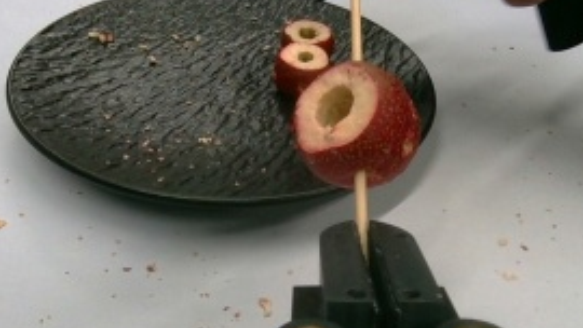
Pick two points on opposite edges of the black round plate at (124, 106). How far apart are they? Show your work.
True size ≈ 12.9 cm
Edge pixels: (7, 82), (285, 98)
Size in the image = √((285 − 7)² + (98 − 82)²) = 278 px
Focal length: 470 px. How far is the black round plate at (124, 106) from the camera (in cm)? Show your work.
Distance from the camera = focal length × true size ÷ size in the image = 470 × 12.9 ÷ 278 = 21.8 cm
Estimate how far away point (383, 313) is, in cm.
8.2
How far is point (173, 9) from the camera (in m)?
0.288
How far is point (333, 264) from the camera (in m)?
0.091
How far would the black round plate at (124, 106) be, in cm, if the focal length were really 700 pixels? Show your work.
Distance from the camera = focal length × true size ÷ size in the image = 700 × 12.9 ÷ 278 = 32.5 cm
